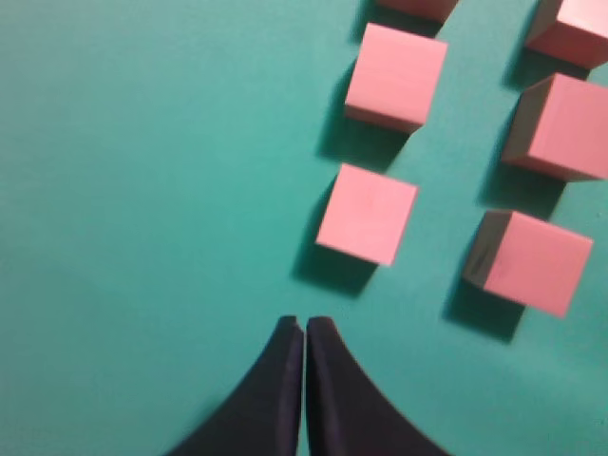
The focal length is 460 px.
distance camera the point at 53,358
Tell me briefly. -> Around 20.9 cm.
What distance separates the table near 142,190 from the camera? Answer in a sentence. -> Its depth is about 20.3 cm.
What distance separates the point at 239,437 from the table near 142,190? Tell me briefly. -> 15.3 cm or so.
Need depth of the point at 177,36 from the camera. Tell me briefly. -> Somewhere near 20.1 cm.
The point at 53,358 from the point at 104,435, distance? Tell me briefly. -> ~4.1 cm
